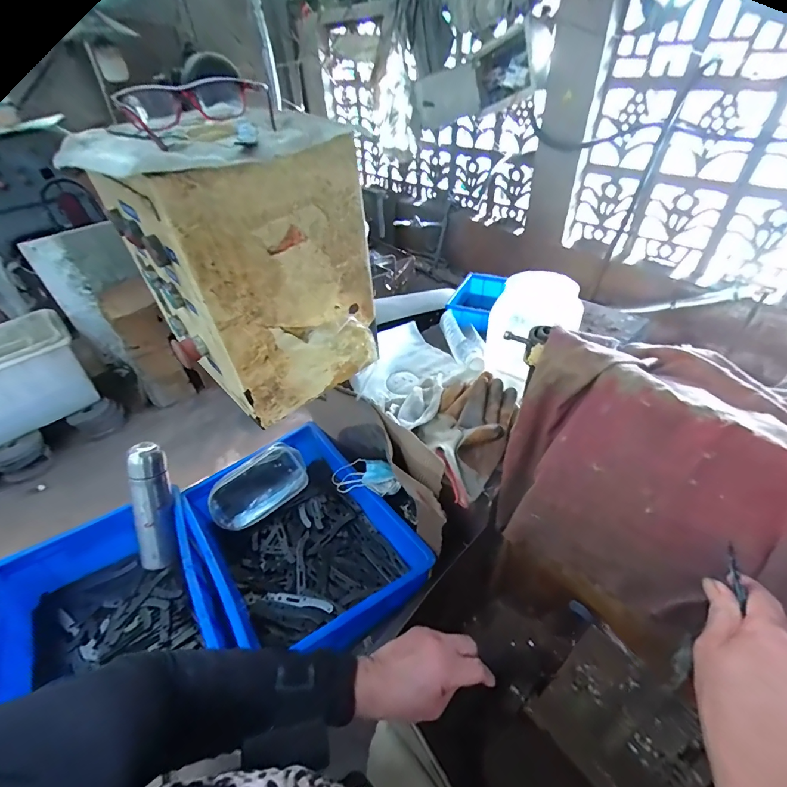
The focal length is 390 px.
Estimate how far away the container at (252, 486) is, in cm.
80.5
